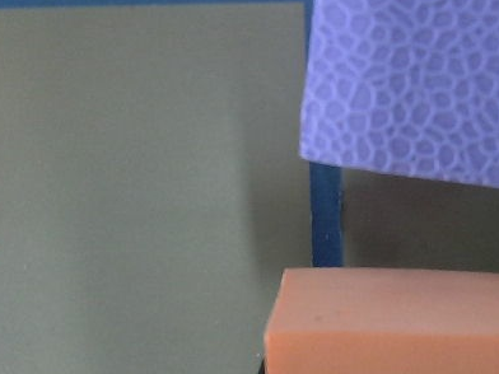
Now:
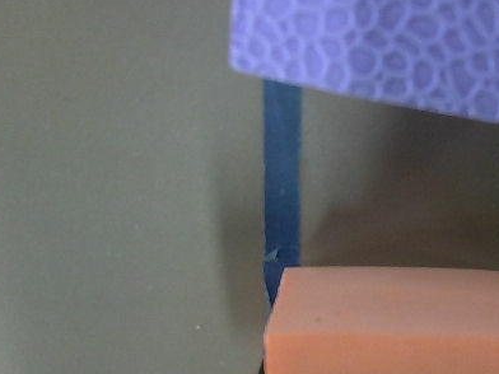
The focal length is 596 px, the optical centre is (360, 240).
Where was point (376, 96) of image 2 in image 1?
[411, 173]
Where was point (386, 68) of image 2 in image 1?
[418, 152]
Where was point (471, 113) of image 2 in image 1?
[485, 182]
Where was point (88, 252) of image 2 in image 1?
[163, 296]
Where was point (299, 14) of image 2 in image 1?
[351, 116]
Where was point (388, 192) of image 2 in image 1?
[417, 235]
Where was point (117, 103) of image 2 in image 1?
[187, 171]
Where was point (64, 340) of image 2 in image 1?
[142, 372]
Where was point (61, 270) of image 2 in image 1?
[140, 312]
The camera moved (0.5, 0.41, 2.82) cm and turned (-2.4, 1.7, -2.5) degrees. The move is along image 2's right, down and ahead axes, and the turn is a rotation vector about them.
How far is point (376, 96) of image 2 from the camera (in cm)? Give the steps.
Match in image 1: (411, 173)
Lens distortion: small
With the camera's turn undone = (411, 173) rotated by (2.4, -1.7, 2.5) degrees = (397, 150)
Disparity in y = 150 - 96 = 54 px
Pixels from centre = 150 - 240 = -90 px
Depth = (focal length * move down - pixels from centre * move ahead) / disparity = (596 * 0.41 - (-90) * 2.82) / 54 = (244.36 - (-253.8)) / 54 = 498.16 / 54 = 9.2 cm
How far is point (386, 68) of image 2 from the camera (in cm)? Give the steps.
Match in image 1: (418, 152)
Lens distortion: small
With the camera's turn undone = (418, 152) rotated by (2.4, -1.7, 2.5) degrees = (405, 129)
Disparity in y = 129 - 68 = 61 px
Pixels from centre = 129 - 240 = -111 px
Depth = (focal length * move down - pixels from centre * move ahead) / disparity = (596 * 0.41 - (-111) * 2.82) / 61 = (244.36 - (-313.02)) / 61 = 557.38 / 61 = 9.1 cm
